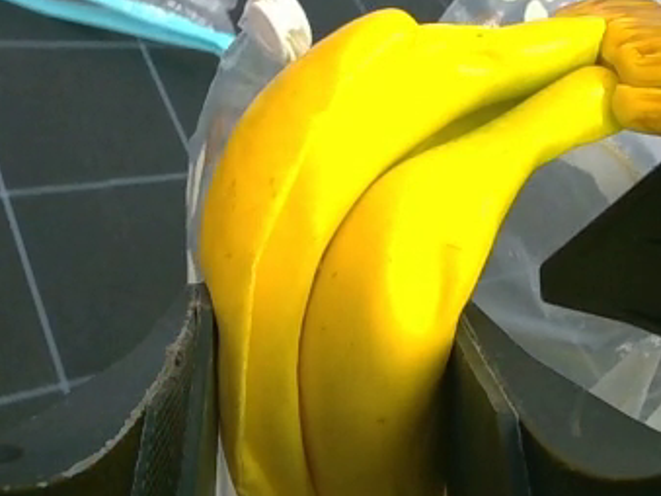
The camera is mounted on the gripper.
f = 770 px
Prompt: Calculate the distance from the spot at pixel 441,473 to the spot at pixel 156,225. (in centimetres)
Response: Looks like 31.4cm.

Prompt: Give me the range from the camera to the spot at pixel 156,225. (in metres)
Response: It's roughly 0.413m from the lens.

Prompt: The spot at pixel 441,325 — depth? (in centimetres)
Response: That's 11.7cm.

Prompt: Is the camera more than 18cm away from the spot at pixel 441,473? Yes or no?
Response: no

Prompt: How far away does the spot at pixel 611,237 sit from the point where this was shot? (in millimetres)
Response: Maybe 205mm.

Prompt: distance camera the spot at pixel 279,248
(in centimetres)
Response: That's 12.0cm.

